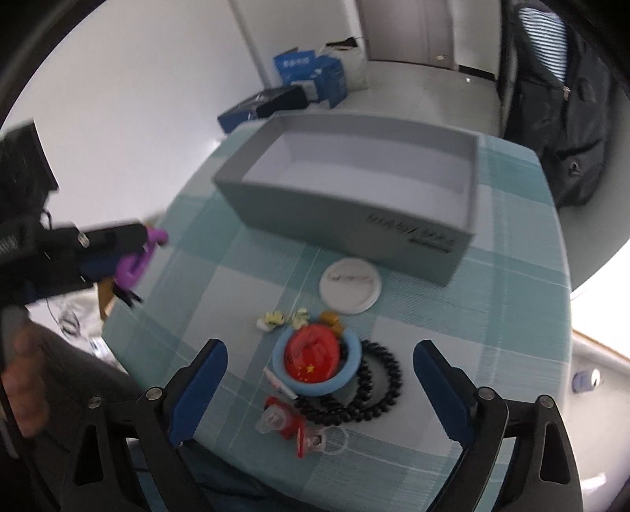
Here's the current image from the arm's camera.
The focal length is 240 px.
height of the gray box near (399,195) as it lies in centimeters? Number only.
6
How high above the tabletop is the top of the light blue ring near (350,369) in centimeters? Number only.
3
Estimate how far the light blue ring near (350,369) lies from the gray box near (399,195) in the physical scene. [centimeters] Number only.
14
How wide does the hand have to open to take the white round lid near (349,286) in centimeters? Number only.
4
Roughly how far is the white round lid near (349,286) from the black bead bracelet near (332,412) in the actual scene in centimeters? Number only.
8
